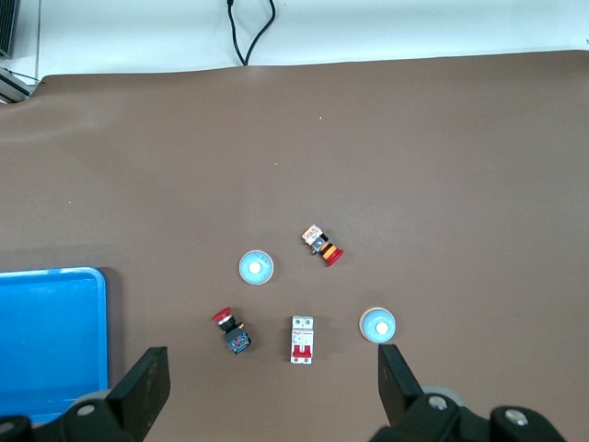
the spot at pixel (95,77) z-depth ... 71.2 centimetres
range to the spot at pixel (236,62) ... 71.9 centimetres
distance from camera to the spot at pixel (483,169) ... 69.1 centimetres
